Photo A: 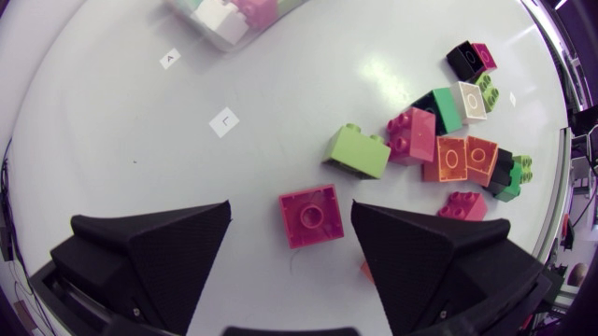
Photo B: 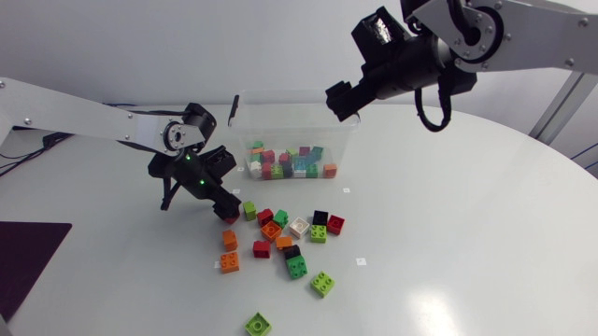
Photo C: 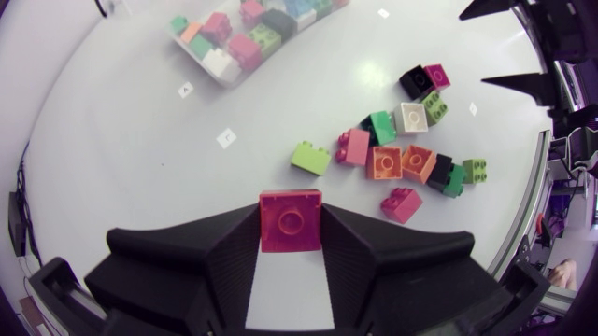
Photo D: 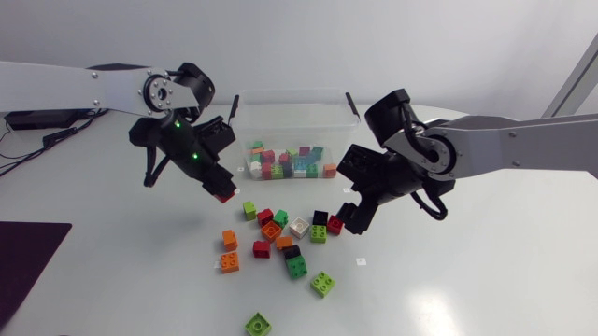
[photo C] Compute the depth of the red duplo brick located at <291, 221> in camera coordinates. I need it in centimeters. Along the camera's viewing axis, the red duplo brick located at <291, 221> is 10 centimetres out.
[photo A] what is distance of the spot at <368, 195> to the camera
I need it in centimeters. The spot at <368, 195> appears at a camera distance of 14 centimetres.
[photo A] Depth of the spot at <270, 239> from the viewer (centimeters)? Looking through the camera, the spot at <270, 239> is about 13 centimetres away.
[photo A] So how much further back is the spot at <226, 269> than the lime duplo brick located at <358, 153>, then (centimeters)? The depth gap between the lime duplo brick located at <358, 153> and the farther spot at <226, 269> is 2 centimetres.
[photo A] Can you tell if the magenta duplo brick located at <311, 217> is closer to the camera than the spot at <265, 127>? yes
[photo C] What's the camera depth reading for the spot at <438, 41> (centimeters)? As far as I can tell, the spot at <438, 41> is 24 centimetres from the camera.
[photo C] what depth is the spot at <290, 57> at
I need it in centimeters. The camera sees the spot at <290, 57> at a depth of 23 centimetres.
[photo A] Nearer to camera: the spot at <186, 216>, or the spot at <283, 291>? Between the spot at <283, 291> and the spot at <186, 216>, the nearer to the camera turns out to be the spot at <186, 216>.
